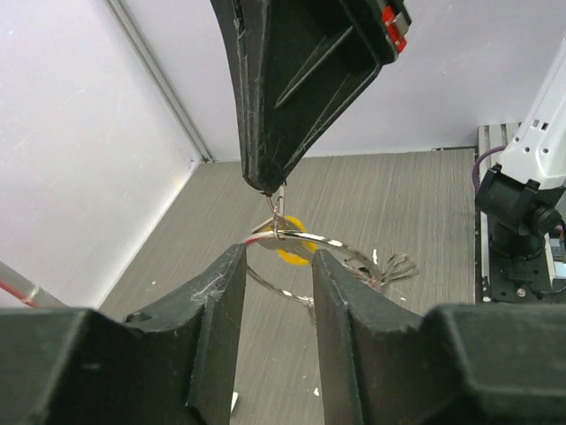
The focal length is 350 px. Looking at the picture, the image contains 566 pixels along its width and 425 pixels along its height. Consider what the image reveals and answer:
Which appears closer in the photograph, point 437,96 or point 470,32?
point 470,32

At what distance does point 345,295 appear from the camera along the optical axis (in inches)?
3.58

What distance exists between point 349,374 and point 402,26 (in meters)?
0.146

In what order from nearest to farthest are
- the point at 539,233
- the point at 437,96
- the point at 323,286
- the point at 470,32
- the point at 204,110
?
the point at 323,286 → the point at 539,233 → the point at 470,32 → the point at 437,96 → the point at 204,110

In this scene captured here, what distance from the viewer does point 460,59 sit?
2.092ft

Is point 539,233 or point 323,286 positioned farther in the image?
point 539,233

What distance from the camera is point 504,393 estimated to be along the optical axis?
3.1 centimetres

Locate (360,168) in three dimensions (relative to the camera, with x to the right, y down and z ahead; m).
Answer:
(0.168, -0.099, 0.758)

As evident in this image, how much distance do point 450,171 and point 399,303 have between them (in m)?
0.300

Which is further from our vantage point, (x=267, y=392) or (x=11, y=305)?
(x=11, y=305)

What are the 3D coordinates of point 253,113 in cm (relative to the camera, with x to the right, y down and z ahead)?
(-1.3, -4.2, 14.5)

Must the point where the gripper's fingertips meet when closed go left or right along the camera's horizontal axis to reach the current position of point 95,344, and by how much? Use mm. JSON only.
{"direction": "left", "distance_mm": 19}

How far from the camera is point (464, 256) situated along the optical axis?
535mm

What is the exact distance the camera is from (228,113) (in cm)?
91.1

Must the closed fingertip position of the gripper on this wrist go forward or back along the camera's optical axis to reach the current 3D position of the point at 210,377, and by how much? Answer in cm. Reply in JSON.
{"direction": "back", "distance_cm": 7.0}

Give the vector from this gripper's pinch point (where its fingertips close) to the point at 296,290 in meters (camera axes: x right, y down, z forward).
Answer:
(0.025, 0.115, 0.445)

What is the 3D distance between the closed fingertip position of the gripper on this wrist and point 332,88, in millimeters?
79

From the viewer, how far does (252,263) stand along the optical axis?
67.2 centimetres

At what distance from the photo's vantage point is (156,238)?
82.8cm

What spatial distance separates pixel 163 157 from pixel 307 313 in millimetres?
596

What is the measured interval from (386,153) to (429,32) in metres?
0.245

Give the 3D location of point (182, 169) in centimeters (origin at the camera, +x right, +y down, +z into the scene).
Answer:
(-28.5, -12.5, 98.0)

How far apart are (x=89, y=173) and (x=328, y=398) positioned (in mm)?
786

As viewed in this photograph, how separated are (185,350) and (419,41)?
28.42 inches

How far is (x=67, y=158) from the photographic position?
0.699 m

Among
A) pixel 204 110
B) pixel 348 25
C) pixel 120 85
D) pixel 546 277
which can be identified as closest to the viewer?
pixel 348 25

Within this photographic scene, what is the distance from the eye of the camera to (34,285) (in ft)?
1.341
